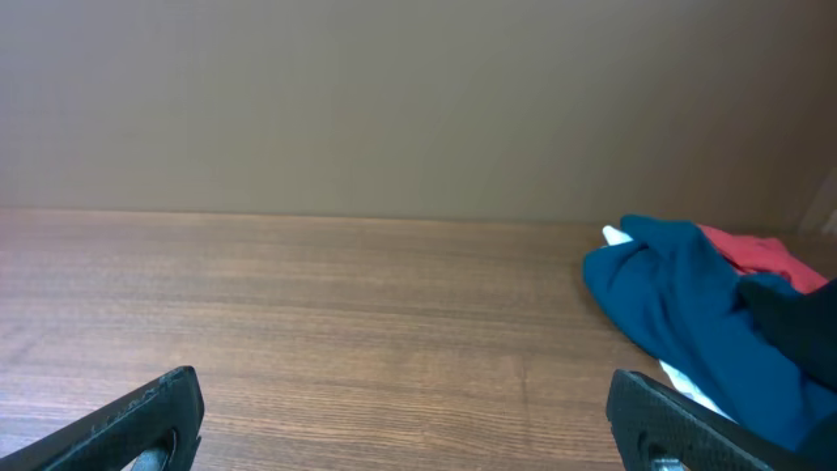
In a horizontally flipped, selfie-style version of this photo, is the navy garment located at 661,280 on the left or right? left
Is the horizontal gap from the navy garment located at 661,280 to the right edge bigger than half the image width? no
